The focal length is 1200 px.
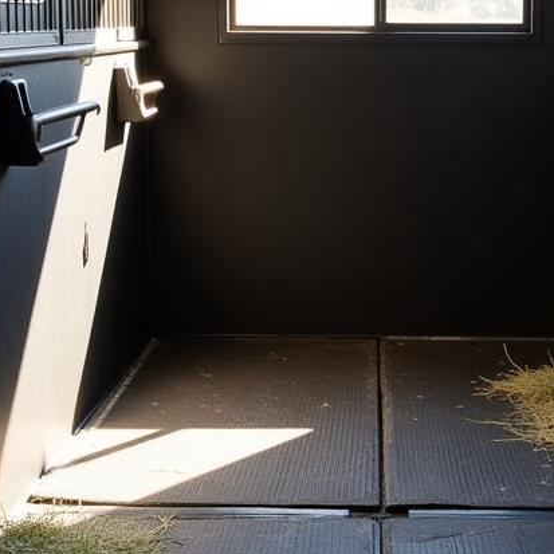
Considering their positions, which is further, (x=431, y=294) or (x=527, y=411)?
(x=431, y=294)

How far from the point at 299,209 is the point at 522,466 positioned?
175 cm

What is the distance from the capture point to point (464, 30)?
483 centimetres

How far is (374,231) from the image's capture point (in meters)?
5.01

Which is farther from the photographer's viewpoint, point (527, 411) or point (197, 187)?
point (197, 187)

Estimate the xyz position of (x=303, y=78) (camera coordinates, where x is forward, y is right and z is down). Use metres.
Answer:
(4.92, 0.11, -0.82)

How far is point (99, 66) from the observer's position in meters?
4.20

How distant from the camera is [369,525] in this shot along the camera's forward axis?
3.24 meters

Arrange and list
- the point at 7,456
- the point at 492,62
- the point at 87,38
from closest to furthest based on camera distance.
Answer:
the point at 7,456 → the point at 87,38 → the point at 492,62

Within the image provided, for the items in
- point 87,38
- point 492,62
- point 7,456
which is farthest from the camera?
point 492,62

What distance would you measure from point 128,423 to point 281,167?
1383mm

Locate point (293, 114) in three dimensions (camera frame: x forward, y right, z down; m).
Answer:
(4.95, 0.07, -0.67)

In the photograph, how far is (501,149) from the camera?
4895 mm

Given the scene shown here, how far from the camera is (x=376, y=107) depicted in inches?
193

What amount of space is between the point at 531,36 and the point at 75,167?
2.00 metres

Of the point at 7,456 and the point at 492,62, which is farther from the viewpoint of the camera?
the point at 492,62

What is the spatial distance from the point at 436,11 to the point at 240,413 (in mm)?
1865

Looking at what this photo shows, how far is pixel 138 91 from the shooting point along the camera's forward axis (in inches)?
176

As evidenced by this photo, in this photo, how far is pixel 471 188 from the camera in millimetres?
4936

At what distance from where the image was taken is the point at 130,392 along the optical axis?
4.43m

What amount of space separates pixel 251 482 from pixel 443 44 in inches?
84.1

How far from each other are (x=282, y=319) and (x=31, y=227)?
184cm

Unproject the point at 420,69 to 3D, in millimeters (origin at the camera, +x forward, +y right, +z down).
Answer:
(4865, 590, -854)
